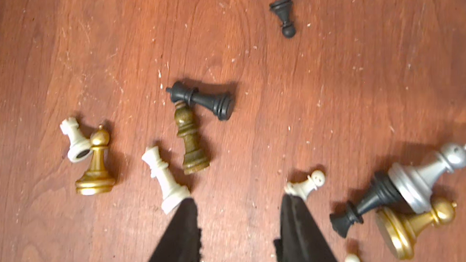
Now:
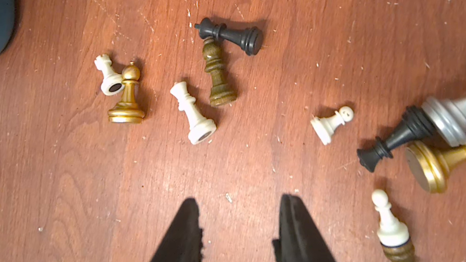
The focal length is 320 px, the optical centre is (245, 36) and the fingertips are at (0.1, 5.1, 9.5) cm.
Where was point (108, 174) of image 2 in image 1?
[77, 245]
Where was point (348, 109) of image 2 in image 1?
[320, 174]
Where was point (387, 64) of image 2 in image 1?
[355, 128]
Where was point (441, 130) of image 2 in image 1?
[406, 198]
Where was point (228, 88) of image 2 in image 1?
[201, 154]
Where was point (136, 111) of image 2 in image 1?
[105, 180]
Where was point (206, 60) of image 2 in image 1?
[178, 124]
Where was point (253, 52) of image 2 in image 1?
[226, 117]
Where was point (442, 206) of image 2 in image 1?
out of view
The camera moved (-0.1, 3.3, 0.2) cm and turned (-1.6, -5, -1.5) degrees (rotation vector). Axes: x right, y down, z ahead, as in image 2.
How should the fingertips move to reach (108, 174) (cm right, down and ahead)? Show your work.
Match in image 1: (77, 245)
Lens distortion: small, but non-square pixels can throw off triangulation
Depth ≈ 24.5 cm
Right of the camera ≈ -10.4 cm
Down from the camera ≈ 9.9 cm
Offset = (right, down, depth) - fingertips = (-10.4, 9.9, 24.5) - (0.1, 5.1, 9.5) = (-10.5, 4.8, 15.0) cm
Between the fingers? no
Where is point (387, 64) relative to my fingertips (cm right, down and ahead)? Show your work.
Match in image 1: (355, 128)
Lens distortion: small, but non-square pixels can throw off triangulation
Depth ≈ 18.6 cm
Right of the camera = (x - centre x) × depth / focal length = (387 - 245) × 18.6 / 320 = 8.3 cm
Down from the camera = (y - centre y) × depth / focal length = (64 - 36) × 18.6 / 320 = 1.6 cm
Offset = (right, down, depth) - fingertips = (8.3, 1.6, 18.6) - (0.1, 5.1, 9.5) = (8.2, -3.5, 9.1) cm
Between the fingers? no
